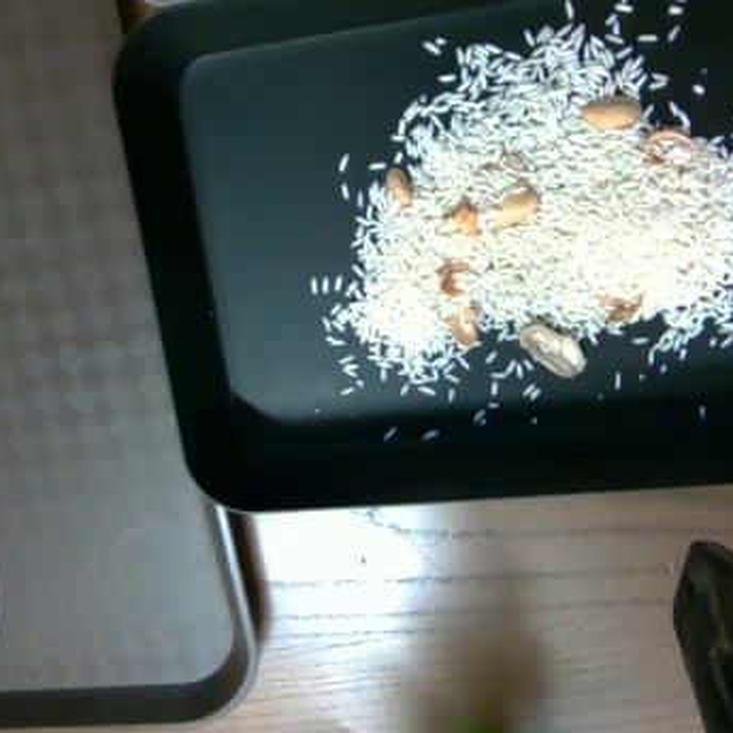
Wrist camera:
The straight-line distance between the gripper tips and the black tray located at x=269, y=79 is two hundred twenty-two millimetres.
